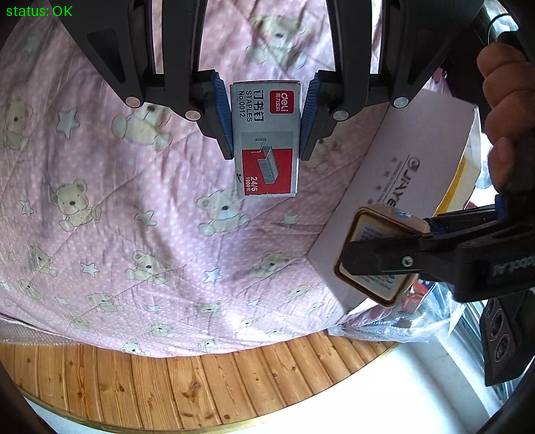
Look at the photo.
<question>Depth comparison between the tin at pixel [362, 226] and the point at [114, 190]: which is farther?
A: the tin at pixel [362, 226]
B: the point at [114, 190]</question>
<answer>B</answer>
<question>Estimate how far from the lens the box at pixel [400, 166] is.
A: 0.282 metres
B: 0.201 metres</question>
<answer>B</answer>
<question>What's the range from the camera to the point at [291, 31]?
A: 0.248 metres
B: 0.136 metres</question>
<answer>B</answer>
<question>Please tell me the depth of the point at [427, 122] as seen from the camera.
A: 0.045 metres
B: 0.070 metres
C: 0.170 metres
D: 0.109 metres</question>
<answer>C</answer>
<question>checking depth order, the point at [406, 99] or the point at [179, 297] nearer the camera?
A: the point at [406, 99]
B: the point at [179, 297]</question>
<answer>A</answer>
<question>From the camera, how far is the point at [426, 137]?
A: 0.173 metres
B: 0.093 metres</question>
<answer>A</answer>
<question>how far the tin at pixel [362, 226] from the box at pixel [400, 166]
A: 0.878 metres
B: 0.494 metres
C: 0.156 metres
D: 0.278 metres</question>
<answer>C</answer>
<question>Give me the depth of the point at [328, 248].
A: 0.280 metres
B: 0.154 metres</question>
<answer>A</answer>
